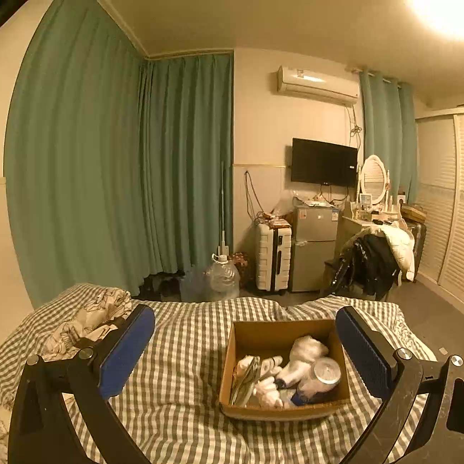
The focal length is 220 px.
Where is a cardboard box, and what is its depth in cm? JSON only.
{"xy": [257, 339], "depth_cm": 45.5}
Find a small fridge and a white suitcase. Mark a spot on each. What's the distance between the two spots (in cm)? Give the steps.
Small fridge: pixel (315, 224), depth ~ 185.6 cm
White suitcase: pixel (273, 242), depth ~ 181.5 cm
Gap across the image ~ 41.2 cm
Depth gap = 185.6 - 181.5 = 4.1 cm
Total distance = sqrt(gap across the image**2 + depth gap**2) = sqrt(41.2**2 + 4.1**2) = 41.4 cm
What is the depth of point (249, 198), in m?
2.145
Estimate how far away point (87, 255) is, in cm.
109.0
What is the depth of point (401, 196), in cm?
209.4
